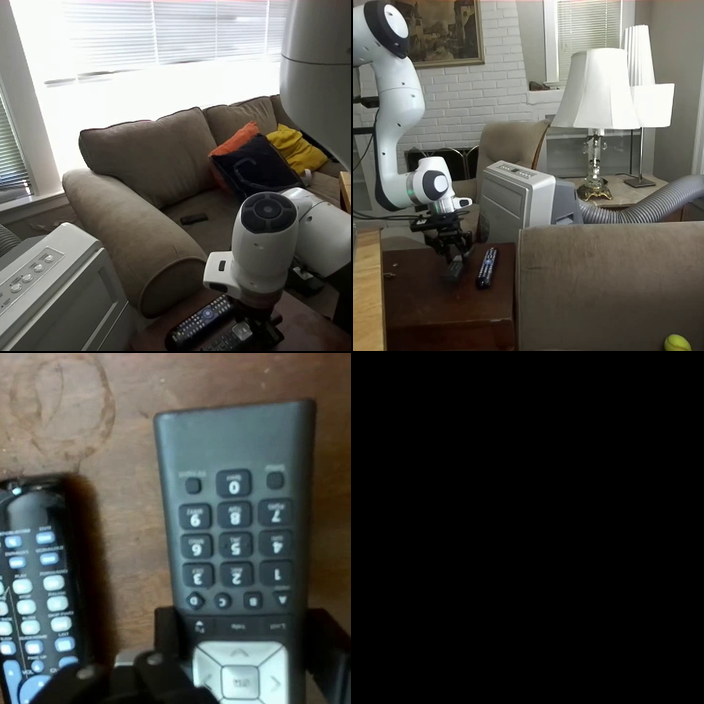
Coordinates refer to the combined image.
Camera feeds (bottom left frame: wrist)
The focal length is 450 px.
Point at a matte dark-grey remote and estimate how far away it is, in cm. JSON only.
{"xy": [239, 525], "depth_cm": 14.7}
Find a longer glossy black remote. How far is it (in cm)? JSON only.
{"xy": [29, 586], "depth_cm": 20.8}
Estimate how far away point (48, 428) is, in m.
0.22
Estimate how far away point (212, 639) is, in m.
0.16
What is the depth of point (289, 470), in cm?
14.0
